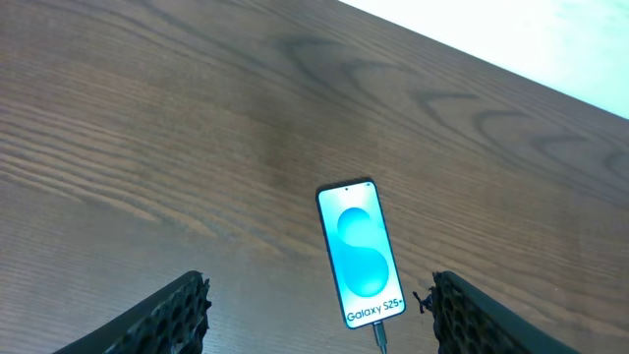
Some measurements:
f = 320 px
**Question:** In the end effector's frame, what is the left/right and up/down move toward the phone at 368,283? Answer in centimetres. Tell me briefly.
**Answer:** Move 5.7 centimetres right and 19.3 centimetres down.

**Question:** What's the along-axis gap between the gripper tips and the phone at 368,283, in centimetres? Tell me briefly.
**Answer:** It's 20.0 centimetres.

